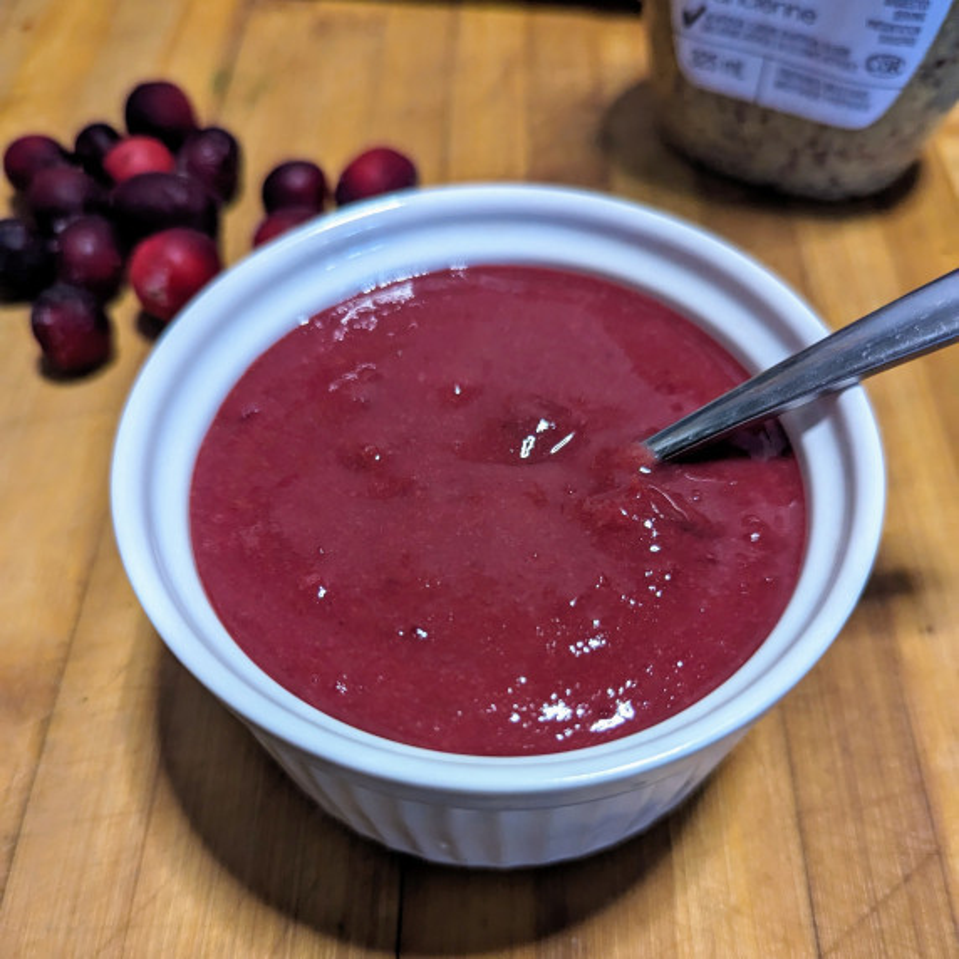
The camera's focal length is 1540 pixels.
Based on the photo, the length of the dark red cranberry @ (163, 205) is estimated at 19 mm.
